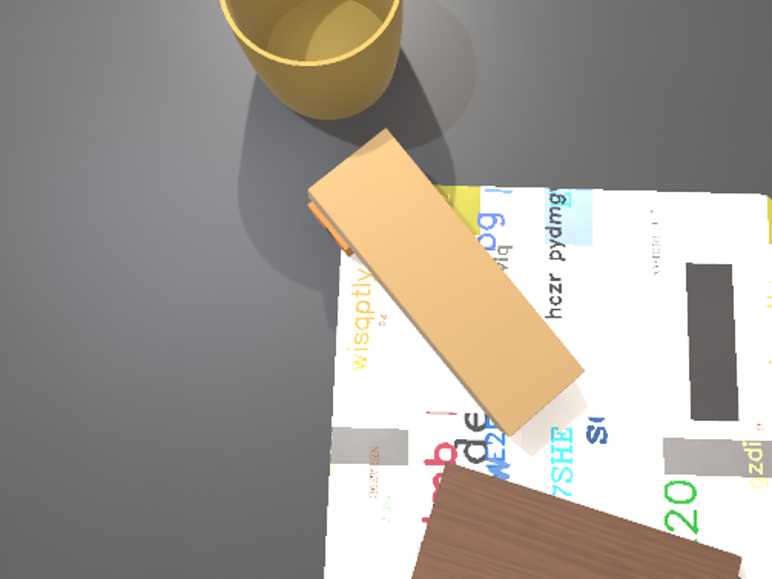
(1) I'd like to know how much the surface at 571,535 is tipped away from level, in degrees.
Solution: 0 deg.
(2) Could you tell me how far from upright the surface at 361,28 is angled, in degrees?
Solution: 90 deg.
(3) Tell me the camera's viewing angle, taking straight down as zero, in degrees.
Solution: 9 deg.
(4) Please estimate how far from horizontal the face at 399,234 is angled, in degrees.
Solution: 9 deg.
